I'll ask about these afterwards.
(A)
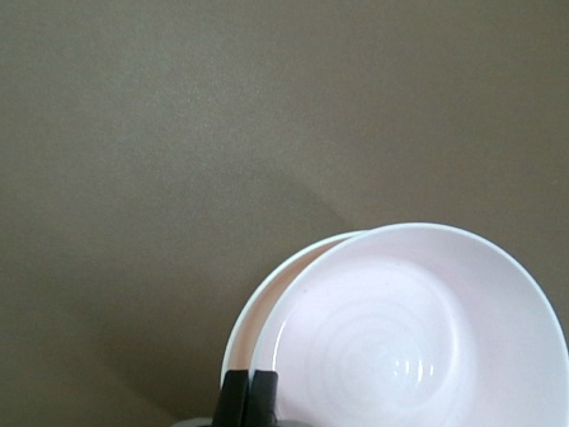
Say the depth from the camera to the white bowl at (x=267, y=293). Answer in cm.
approximately 21.5 cm

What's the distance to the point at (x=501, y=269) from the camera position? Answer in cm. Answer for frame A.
approximately 17.2 cm

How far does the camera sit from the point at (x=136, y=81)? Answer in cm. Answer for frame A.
approximately 22.4 cm

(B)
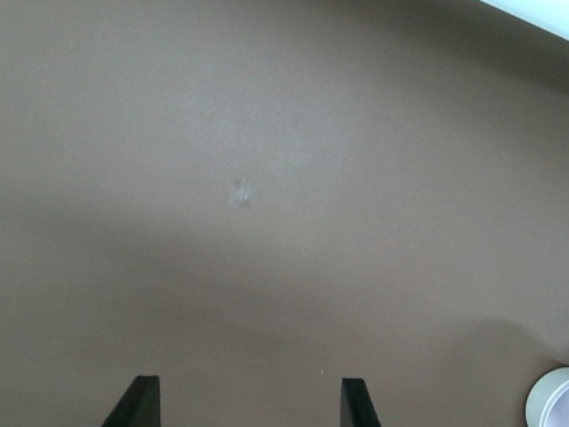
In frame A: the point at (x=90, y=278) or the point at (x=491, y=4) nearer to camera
the point at (x=90, y=278)

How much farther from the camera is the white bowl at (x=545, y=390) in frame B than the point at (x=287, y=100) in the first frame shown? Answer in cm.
31.7 cm

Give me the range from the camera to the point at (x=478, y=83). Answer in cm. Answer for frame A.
approximately 25.0 cm

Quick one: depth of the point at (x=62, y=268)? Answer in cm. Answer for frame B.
approximately 49.8 cm

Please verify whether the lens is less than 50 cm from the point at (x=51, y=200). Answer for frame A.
yes

